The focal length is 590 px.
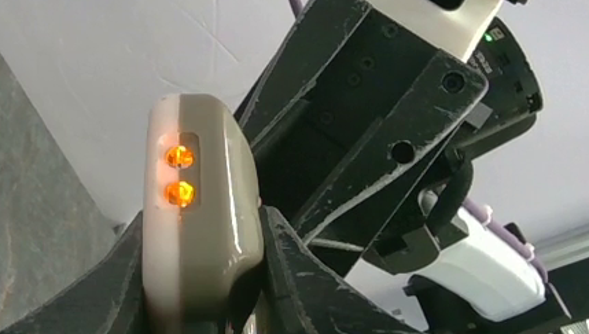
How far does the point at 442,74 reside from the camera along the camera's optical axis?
219mm

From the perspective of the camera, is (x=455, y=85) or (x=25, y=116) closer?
(x=455, y=85)

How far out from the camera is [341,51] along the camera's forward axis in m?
0.229

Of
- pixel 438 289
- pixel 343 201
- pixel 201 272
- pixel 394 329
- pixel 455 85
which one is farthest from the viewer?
pixel 438 289

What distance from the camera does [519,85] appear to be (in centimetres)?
29.9

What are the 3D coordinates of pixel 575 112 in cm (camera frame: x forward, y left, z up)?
(82.9, -36.6, 7.3)

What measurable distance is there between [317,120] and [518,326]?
15.17 inches

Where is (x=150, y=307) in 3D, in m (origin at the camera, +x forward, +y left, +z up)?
(0.098, 0.024, -0.023)

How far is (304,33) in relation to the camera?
0.220m

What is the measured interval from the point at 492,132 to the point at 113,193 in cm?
60.7

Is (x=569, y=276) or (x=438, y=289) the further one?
(x=569, y=276)

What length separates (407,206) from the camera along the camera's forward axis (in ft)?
1.085

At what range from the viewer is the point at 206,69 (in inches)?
29.55

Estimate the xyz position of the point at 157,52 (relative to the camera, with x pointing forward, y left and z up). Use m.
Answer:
(0.733, 0.175, 0.145)

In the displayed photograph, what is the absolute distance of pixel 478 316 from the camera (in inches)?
21.71

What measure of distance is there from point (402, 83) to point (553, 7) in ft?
2.039

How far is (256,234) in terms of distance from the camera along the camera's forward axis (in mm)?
108

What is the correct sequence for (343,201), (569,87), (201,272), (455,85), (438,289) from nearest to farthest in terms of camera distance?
(201,272) < (343,201) < (455,85) < (438,289) < (569,87)

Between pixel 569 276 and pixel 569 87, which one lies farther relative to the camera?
pixel 569 276

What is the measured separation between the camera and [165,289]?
0.097m

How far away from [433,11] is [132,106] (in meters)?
0.581

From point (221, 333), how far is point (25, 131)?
64.2 cm

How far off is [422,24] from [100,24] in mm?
561
